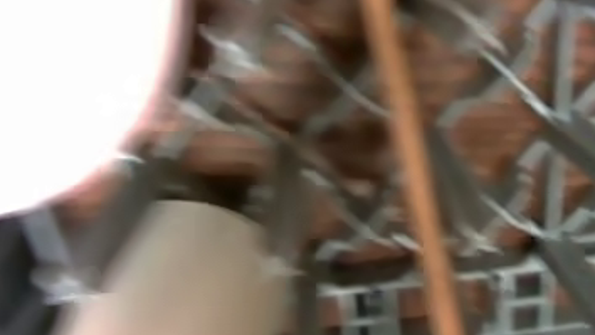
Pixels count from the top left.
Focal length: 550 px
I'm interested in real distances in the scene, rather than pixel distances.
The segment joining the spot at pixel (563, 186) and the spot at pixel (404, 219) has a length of 0.067m.
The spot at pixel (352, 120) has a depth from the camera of 0.216m.
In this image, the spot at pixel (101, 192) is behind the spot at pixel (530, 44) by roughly 0.035m.
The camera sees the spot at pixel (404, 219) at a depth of 0.228m.
